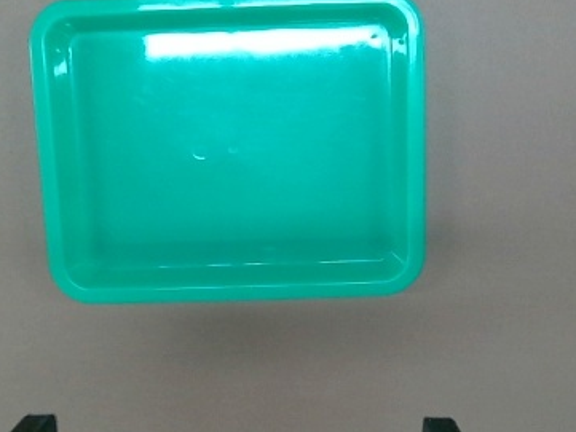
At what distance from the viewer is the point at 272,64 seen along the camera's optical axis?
1.782ft

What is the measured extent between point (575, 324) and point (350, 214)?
239mm

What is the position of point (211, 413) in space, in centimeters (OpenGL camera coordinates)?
(-7.4, -19.0, -60.0)

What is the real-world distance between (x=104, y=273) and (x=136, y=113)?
0.149m

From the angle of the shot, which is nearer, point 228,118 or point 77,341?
point 228,118

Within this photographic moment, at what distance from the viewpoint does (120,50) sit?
54.0 cm

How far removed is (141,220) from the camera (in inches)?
22.33

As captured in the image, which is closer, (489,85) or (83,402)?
(489,85)

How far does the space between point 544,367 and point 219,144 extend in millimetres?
373

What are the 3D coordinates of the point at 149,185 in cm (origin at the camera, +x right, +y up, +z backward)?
(-12.7, 2.8, -56.1)

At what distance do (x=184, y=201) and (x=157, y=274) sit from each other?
0.234 ft

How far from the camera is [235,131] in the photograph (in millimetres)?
553

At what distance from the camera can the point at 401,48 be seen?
52.8cm

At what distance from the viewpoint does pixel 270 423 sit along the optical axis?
0.602 m

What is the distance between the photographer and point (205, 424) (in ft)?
1.976

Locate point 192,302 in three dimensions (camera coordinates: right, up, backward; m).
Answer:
(-0.086, -0.077, -0.554)

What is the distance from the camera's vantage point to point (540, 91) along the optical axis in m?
0.549

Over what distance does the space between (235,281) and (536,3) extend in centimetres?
36.0

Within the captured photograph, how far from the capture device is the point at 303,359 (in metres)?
0.591

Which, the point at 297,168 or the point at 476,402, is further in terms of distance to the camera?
the point at 476,402

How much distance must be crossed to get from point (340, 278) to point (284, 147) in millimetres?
127
